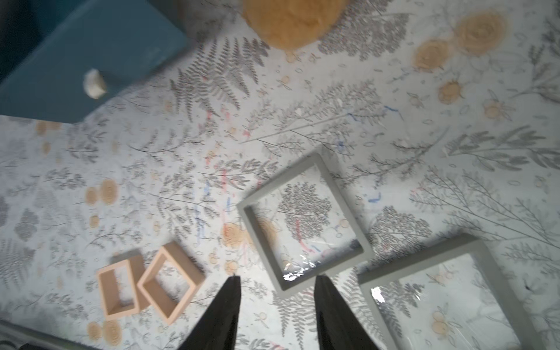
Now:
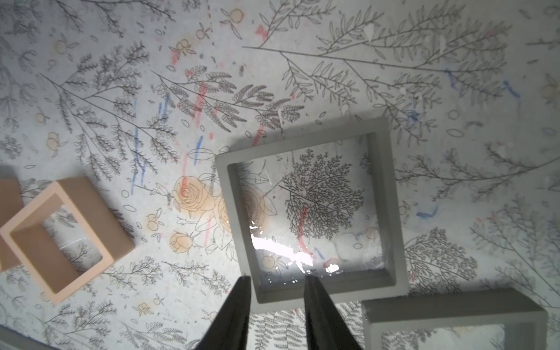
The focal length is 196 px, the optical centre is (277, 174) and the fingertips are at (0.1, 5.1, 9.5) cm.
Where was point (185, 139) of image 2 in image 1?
[221, 202]
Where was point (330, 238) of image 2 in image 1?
[319, 235]
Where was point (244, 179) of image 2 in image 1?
[257, 214]
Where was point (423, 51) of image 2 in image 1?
[331, 109]
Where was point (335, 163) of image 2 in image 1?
[305, 186]
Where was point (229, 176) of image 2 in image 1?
[246, 214]
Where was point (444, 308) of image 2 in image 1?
[410, 261]
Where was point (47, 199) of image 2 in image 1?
[159, 258]
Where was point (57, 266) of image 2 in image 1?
[166, 302]
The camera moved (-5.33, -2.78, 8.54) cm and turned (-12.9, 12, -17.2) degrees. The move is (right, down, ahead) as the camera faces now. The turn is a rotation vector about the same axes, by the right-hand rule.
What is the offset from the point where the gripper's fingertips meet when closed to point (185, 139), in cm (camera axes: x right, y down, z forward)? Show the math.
Same point in image 1: (221, 202)
Lens distortion: small
With the camera's turn undone = (221, 202) rotated by (12.9, -12, 17.2) degrees = (174, 133)
Disparity in x = 174 - 185 = -11 px
Pixels from centre = 174 - 277 = -103 px
Depth = (focal length * move right - pixels from centre * move ahead) / disparity = (196 * (-5.33) - (-103) * 8.54) / (-11) = (-1044.68 - (-879.62)) / (-11) = -165.06 / (-11) = 15.0 cm
Right of the camera ≈ -7.0 cm
Down from the camera ≈ -2.5 cm
From the fingertips = (right, down, depth) - fingertips = (-7.0, -2.5, 15.0) - (0.1, 5.1, 9.5) = (-7.1, -7.6, 5.5) cm
Between the fingers? no
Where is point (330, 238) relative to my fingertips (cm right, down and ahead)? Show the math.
Same point in image 1: (319, 235)
Lens distortion: small
With the camera's turn undone = (319, 235) rotated by (12.9, -12, 17.2) degrees = (265, 192)
Disparity in x = 265 - 330 = -65 px
Pixels from centre = 265 - 277 = -12 px
Depth = (focal length * move right - pixels from centre * move ahead) / disparity = (196 * (-5.33) - (-12) * 8.54) / (-65) = (-1044.68 - (-102.48)) / (-65) = -942.2 / (-65) = 14.5 cm
Right of the camera ≈ 3.9 cm
Down from the camera ≈ 4.3 cm
From the fingertips = (right, down, depth) - fingertips = (3.9, 4.3, 14.5) - (0.1, 5.1, 9.5) = (3.8, -0.8, 5.0) cm
Between the fingers? no
